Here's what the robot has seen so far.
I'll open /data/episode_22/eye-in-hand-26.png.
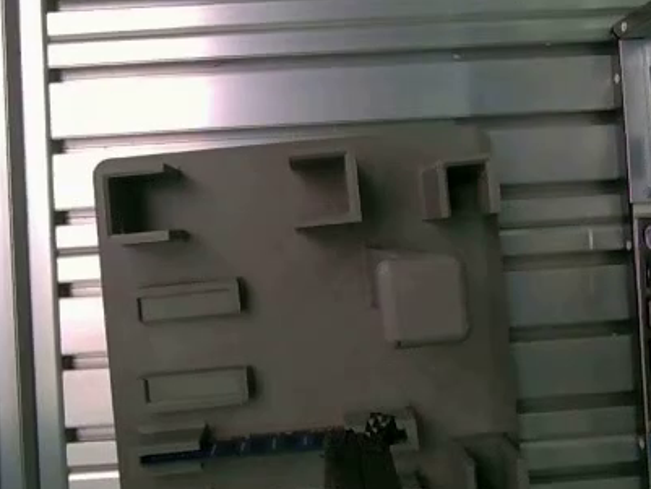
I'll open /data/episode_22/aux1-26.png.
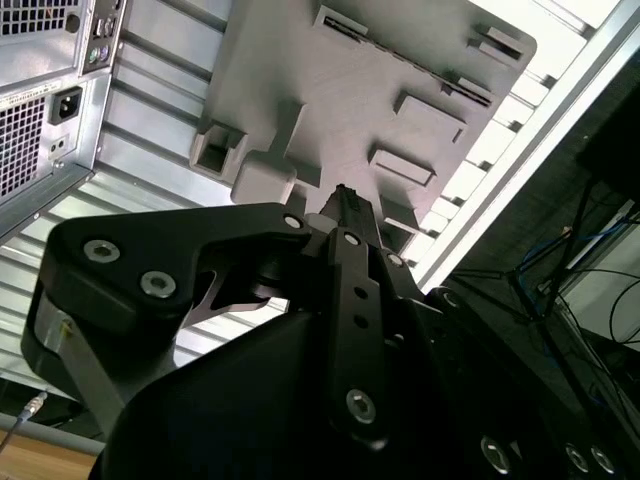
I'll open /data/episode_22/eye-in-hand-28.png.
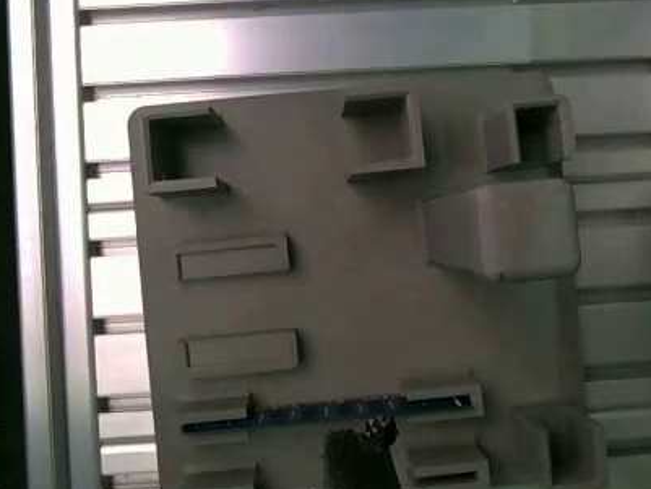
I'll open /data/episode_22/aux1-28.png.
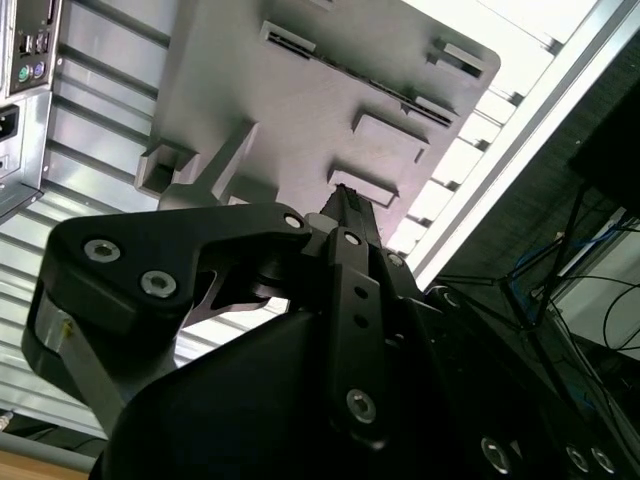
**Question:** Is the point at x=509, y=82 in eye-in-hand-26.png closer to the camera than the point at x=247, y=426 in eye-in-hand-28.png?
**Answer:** no

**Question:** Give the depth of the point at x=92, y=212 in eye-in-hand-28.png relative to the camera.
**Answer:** around 327 mm

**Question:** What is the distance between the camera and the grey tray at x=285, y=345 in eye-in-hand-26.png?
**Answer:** around 351 mm

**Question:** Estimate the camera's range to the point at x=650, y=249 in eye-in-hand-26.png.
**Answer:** around 337 mm

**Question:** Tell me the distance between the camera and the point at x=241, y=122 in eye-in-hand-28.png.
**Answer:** around 322 mm

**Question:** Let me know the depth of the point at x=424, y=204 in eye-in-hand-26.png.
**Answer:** around 348 mm

